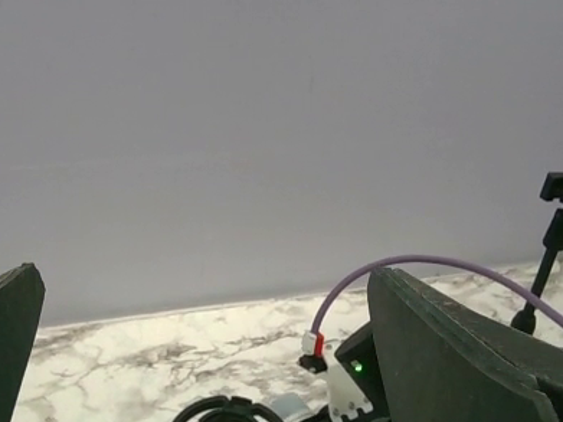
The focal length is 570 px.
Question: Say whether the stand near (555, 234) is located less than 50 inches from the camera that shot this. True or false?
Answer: True.

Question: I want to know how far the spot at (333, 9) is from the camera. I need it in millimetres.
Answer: That's 677 millimetres.

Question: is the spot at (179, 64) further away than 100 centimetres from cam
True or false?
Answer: False.

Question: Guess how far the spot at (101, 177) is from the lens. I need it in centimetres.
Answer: Approximately 68 centimetres.

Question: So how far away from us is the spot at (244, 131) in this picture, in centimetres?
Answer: Close to 71 centimetres.

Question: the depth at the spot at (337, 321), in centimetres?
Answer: 82 centimetres.

